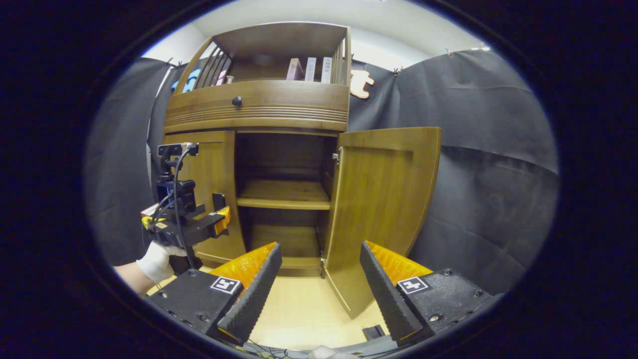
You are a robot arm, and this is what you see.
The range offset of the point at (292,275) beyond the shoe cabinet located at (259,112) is 22 centimetres.
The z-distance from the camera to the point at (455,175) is 56 centimetres.
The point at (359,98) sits 92 centimetres from the camera.
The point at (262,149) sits 70 centimetres from the camera.
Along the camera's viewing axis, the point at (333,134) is 39 centimetres out.
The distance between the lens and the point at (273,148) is 71 centimetres.
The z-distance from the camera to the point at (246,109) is 33 centimetres.
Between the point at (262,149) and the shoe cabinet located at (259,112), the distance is 38 centimetres.
